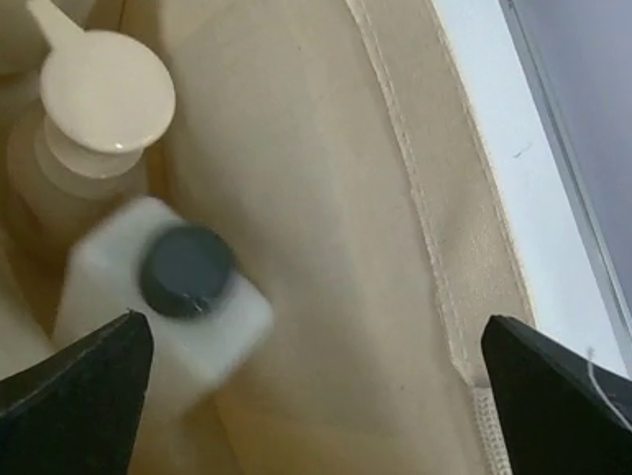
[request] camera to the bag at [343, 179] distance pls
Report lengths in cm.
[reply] 23 centimetres
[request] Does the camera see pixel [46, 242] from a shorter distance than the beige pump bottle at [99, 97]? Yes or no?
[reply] no
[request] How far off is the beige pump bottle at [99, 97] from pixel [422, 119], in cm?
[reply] 12 centimetres
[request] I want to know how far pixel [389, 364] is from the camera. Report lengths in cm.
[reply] 23 centimetres
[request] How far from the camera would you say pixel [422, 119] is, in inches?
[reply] 8 inches
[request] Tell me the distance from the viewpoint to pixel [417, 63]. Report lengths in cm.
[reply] 21 centimetres
